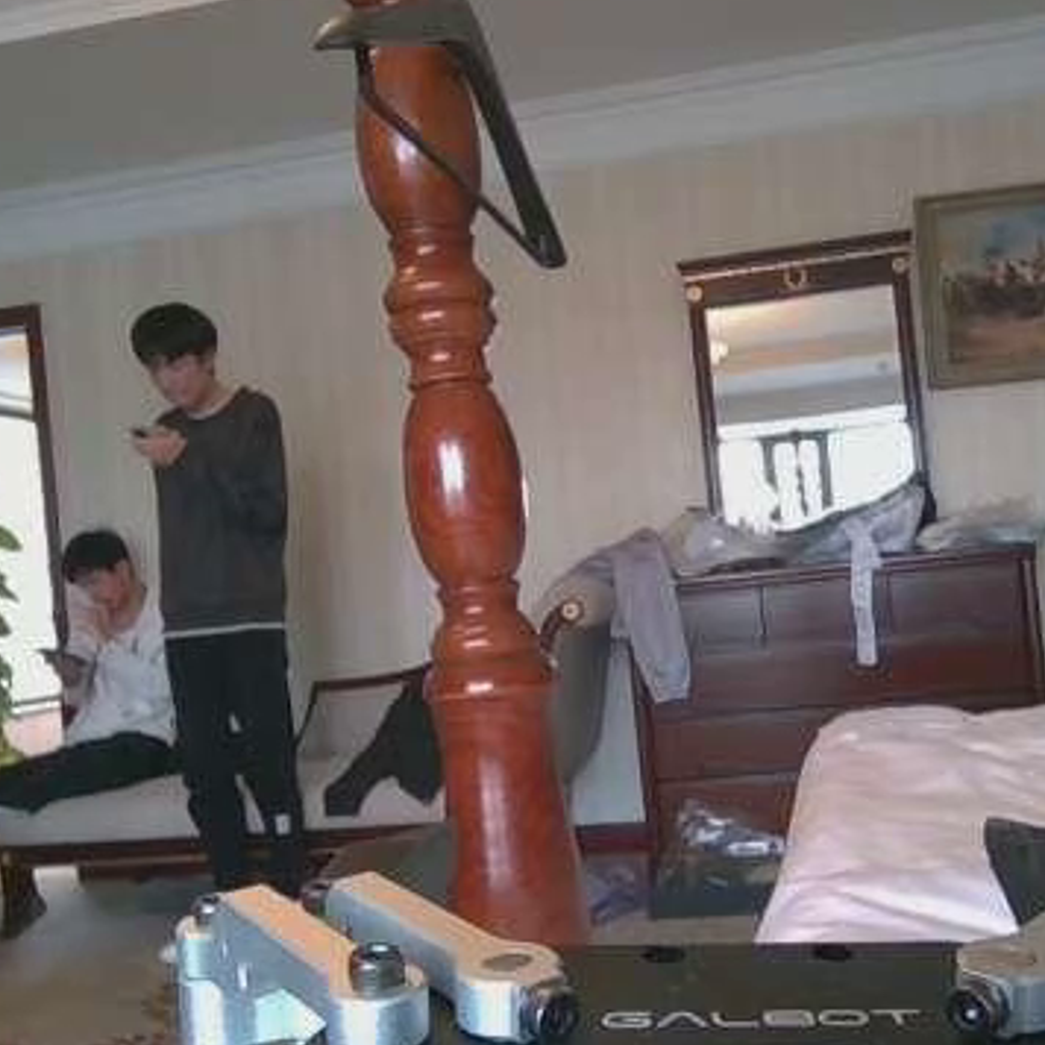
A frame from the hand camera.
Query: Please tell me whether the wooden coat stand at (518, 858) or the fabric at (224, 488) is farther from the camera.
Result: I'd go with the fabric.
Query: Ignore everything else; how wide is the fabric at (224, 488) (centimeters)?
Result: 33.5 cm or so.
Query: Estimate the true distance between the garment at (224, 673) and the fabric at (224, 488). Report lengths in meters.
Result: It comes to 0.486 m.
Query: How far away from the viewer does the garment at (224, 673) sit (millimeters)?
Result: The depth is 3025 mm.
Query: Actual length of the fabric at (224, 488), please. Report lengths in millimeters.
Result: around 556 mm
